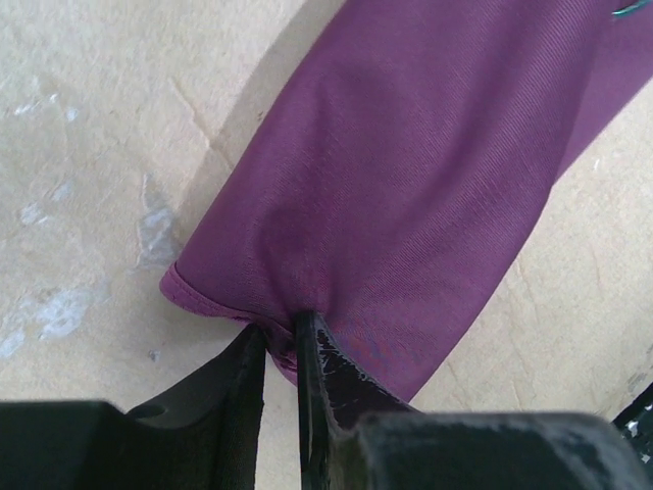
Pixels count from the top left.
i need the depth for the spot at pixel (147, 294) about 13.3 cm
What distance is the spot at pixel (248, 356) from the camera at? about 10.7 cm
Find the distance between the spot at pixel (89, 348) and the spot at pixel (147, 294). about 2.6 cm
